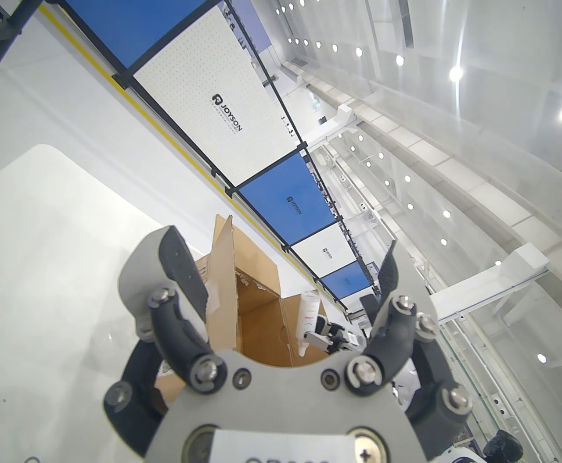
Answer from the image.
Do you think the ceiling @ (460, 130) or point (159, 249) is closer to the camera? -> point (159, 249)
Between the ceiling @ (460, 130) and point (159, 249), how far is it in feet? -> 20.5ft
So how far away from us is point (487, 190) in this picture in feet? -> 14.0ft
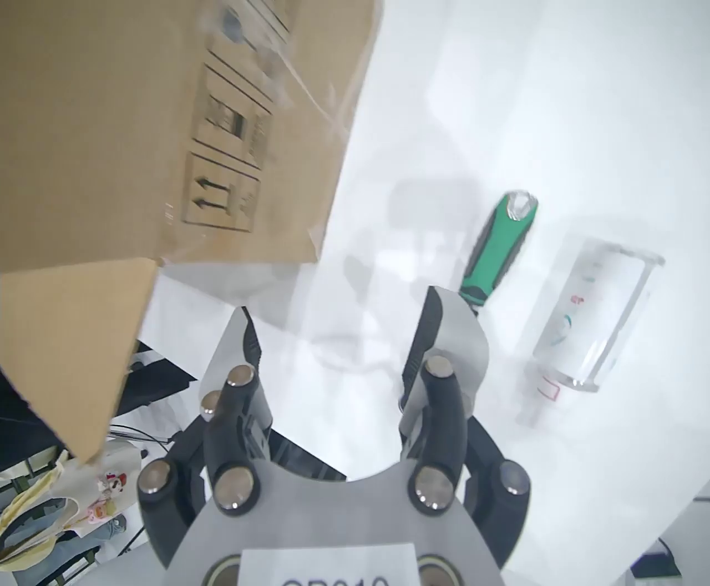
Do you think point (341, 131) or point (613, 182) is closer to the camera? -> point (613, 182)
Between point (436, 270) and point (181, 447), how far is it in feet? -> 0.7ft
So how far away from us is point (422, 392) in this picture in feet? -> 0.3ft
